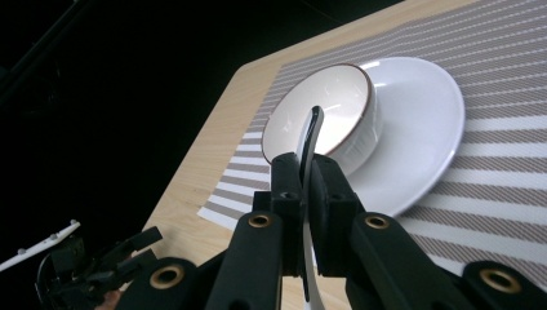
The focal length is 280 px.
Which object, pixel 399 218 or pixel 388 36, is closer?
pixel 399 218

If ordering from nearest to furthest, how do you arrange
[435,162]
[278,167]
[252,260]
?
1. [252,260]
2. [278,167]
3. [435,162]

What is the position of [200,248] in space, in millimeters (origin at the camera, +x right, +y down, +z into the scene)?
(-96, 124, 374)

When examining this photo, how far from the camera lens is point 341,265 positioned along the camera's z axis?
3.07 inches

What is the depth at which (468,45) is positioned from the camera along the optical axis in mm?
261

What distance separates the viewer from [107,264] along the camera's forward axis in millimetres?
374

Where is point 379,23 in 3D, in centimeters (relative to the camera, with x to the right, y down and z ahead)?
(14.6, -17.8, 37.7)

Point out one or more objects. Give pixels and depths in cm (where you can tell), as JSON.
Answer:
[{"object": "bowl", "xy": [336, 116]}, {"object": "thin spoon handle", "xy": [307, 146], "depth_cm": 10.3}]

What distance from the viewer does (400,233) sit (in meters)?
0.065

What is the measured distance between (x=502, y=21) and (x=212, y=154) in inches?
16.51

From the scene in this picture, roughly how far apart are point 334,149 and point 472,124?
0.115 metres

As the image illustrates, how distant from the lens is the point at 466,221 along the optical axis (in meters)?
0.186

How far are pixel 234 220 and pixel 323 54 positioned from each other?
28.0 cm

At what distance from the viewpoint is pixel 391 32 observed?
1.144ft

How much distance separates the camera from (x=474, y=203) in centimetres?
18.9

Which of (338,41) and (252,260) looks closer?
(252,260)

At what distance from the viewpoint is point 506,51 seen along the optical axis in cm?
23.4
